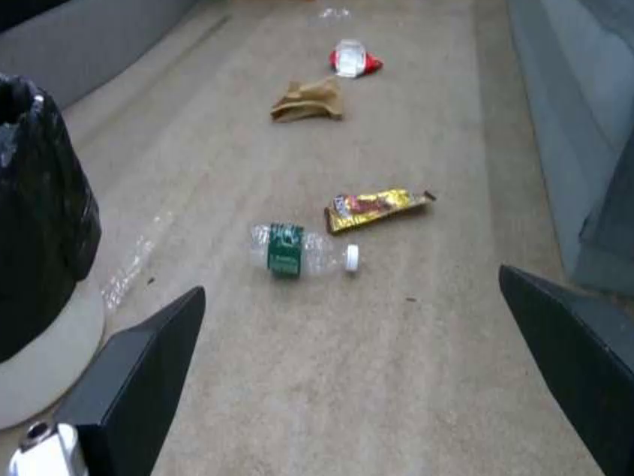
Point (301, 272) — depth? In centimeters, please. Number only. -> 60.5
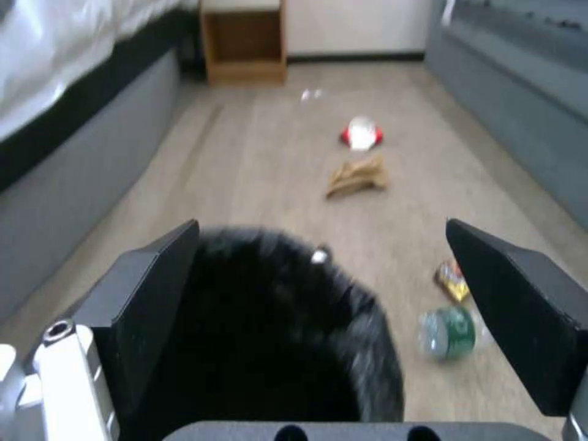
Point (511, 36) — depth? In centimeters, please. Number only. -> 94.6
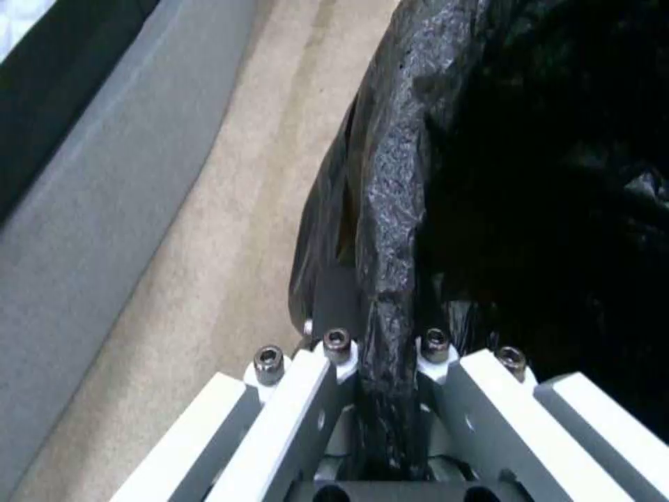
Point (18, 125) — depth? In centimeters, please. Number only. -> 33.8
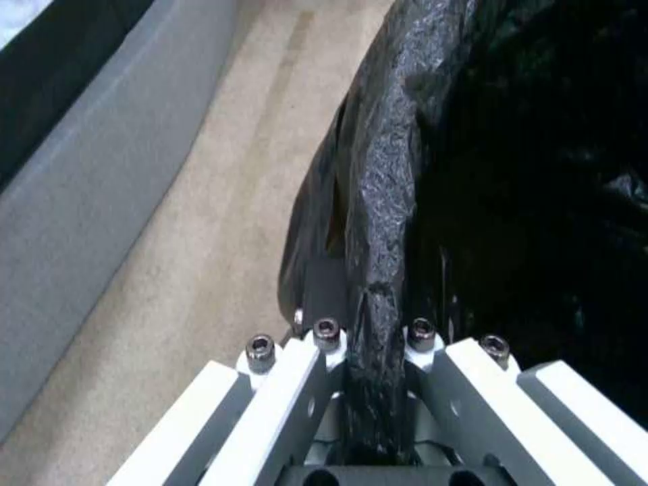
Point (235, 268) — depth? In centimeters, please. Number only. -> 51.9
